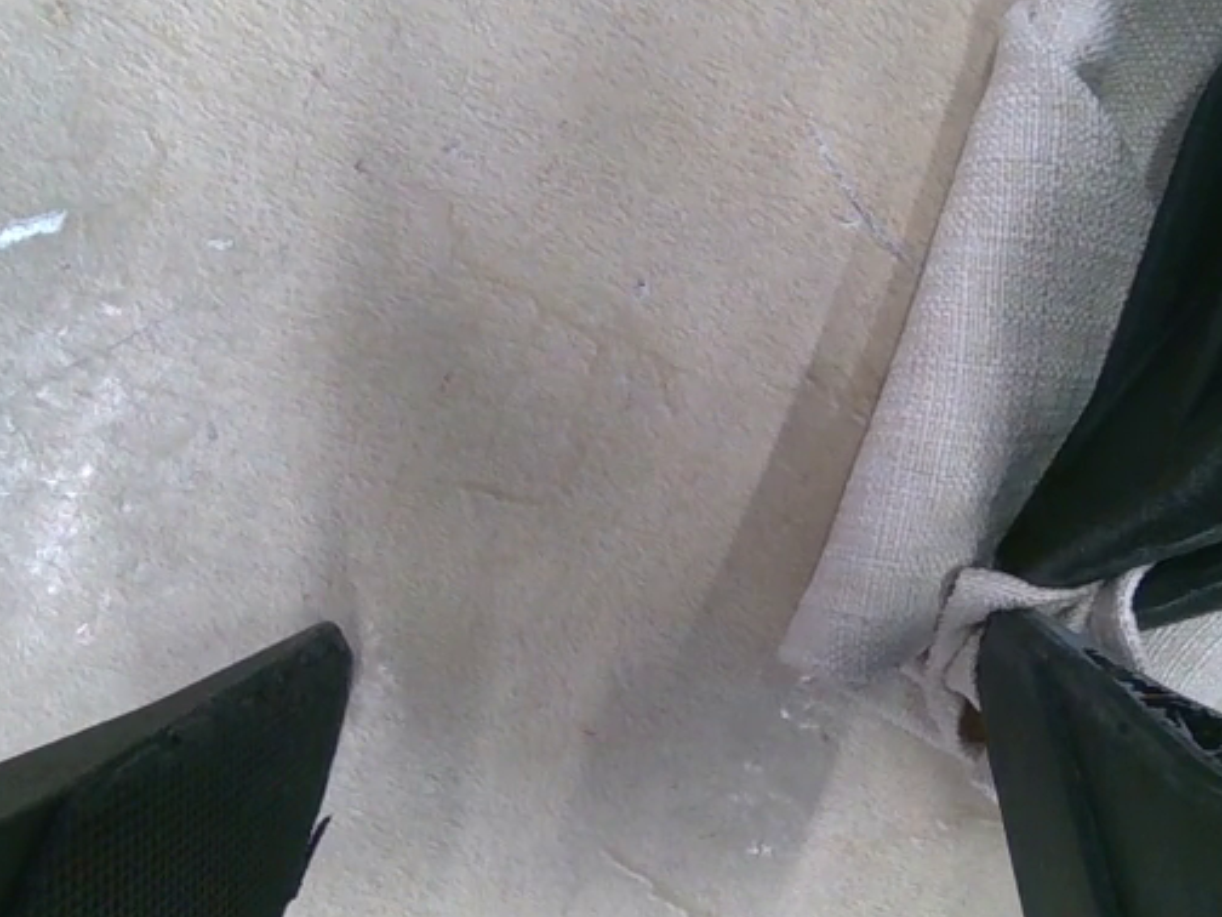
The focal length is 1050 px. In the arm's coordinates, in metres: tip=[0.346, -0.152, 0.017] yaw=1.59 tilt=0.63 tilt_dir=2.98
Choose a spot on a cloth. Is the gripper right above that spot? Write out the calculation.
Cloth: at (1116, 40)
Where the gripper would land: (667, 609)
Offset right in the image ≈ 0.059 m
Offset up in the image ≈ 0.083 m
Image right, in the arm's axes = (cos(yaw), sin(yaw)) = (cos(1.59), sin(1.59)) = (-0.019, 1.000)
Image up, in the arm's axes = (-sin(yaw), cos(yaw)) = (-1.000, -0.019)
Move = offset right × image right + offset up × image up = 0.059 × (-0.019, 1.000) + 0.083 × (-1.000, -0.019) = (-0.084, 0.057) m
Goal = tip + move = (0.346, -0.152) + (-0.084, 0.057) = (0.262, -0.095) m
Distance to move = √((-0.084)² + 0.057²) = 0.102 m
Lined up (within 0.02 m)? 0.102 ≥ 0.02, so no
